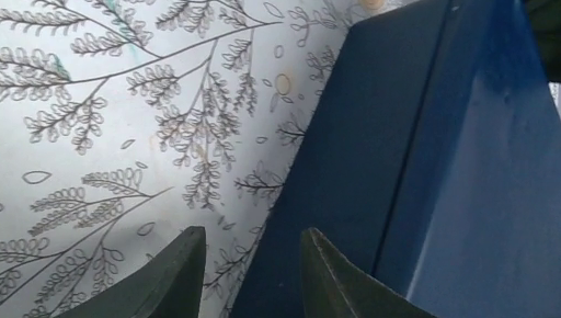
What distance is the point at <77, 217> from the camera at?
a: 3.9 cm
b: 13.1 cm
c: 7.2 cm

b

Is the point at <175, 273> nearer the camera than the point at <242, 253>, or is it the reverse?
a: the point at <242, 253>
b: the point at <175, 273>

b

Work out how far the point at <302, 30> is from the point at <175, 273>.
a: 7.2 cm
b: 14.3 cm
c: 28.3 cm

b

